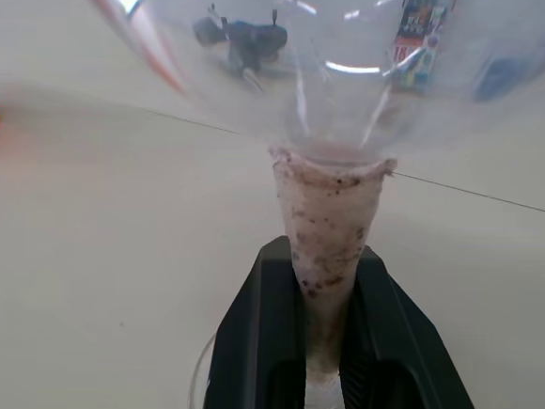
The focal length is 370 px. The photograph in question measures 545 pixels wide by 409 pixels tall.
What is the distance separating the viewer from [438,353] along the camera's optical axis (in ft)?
0.195

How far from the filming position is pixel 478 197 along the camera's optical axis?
0.538ft

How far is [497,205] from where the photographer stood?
6.38 inches

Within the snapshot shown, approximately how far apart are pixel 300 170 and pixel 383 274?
0.031 m

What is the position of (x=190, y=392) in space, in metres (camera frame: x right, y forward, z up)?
(-0.022, 0.097, -0.050)

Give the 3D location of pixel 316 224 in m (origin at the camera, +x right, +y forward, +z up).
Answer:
(0.007, 0.058, -0.003)

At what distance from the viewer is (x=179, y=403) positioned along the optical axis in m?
0.096

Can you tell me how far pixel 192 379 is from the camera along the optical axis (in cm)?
9.9

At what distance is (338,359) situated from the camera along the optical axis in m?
0.074

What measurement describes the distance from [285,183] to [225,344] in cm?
2.7

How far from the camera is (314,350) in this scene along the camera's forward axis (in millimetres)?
72

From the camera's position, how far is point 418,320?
64mm

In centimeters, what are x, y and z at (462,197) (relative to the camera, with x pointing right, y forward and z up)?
(8.4, 16.2, 0.3)

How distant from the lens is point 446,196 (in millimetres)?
159
